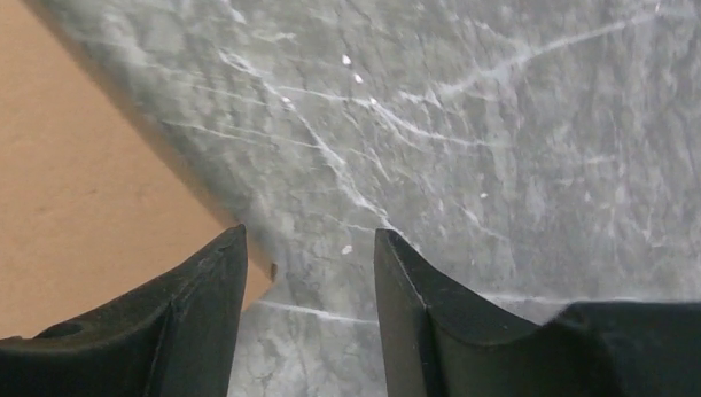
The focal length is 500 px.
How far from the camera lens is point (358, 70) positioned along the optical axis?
0.24 metres

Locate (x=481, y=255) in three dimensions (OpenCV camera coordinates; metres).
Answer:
(0.067, 0.029, 0.260)

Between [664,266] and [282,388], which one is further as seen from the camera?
[664,266]

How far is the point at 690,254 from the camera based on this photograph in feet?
0.92

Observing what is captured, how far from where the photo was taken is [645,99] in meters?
0.27

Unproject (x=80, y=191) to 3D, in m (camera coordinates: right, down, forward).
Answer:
(-0.100, -0.003, 0.179)

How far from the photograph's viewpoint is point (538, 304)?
26.7 cm

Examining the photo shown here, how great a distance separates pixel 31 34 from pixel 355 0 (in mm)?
142

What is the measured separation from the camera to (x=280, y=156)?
0.790ft

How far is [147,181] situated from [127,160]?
11 millimetres

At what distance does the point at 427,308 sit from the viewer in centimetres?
8.5

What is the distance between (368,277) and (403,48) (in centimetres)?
11.5

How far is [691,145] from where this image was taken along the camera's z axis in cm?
27.5

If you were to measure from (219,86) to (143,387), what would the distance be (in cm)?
18.7

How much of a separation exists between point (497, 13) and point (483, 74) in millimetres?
32

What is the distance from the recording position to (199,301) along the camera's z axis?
9.6cm

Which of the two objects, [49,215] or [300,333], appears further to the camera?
[300,333]

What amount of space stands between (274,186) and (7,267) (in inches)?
4.49

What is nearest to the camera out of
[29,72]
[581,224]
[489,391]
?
[489,391]

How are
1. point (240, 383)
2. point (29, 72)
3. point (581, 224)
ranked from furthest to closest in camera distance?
point (581, 224) → point (240, 383) → point (29, 72)

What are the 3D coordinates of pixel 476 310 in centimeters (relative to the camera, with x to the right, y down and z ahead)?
(2.1, 1.9, 8.6)

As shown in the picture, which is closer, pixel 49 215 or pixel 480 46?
pixel 49 215

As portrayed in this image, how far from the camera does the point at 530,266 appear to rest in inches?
10.43
